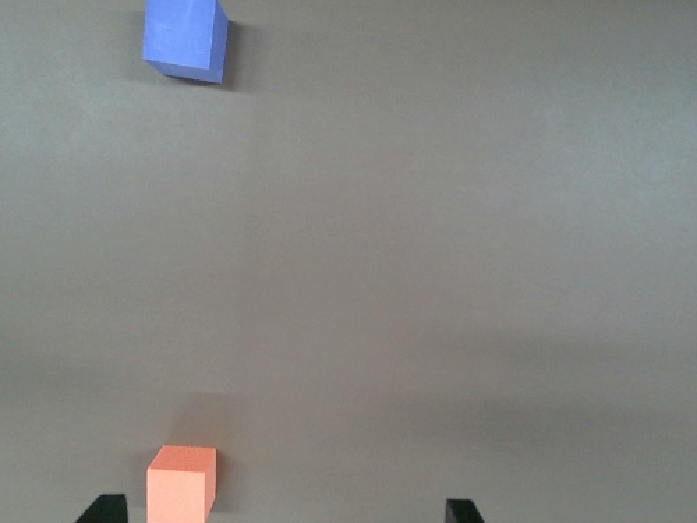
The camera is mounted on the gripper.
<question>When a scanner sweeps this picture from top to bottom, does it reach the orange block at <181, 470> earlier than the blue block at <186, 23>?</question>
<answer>no</answer>
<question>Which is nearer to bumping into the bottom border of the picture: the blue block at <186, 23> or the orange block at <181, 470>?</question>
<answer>the orange block</answer>
